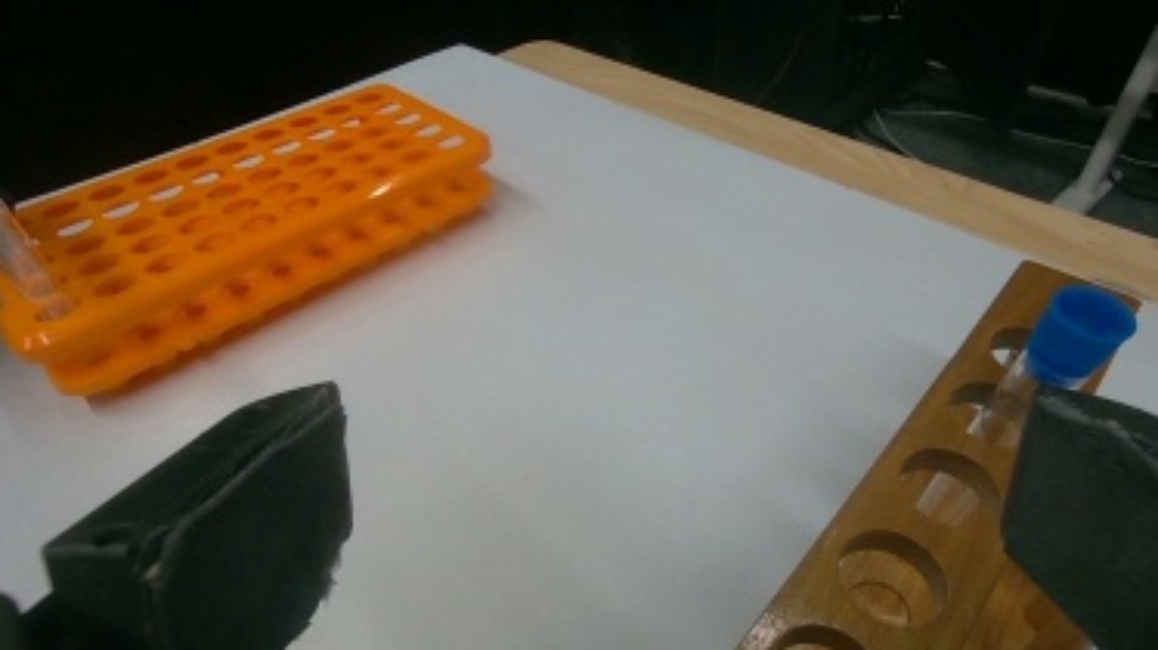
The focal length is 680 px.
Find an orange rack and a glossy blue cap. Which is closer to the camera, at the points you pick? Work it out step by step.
Orange rack: at (193, 239), depth ≈ 31.8 cm
Glossy blue cap: at (1088, 323), depth ≈ 14.1 cm
Depths: 14.1 < 31.8
Closer: glossy blue cap
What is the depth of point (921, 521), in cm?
15.3
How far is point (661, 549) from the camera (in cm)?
24.7
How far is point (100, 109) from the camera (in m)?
0.883
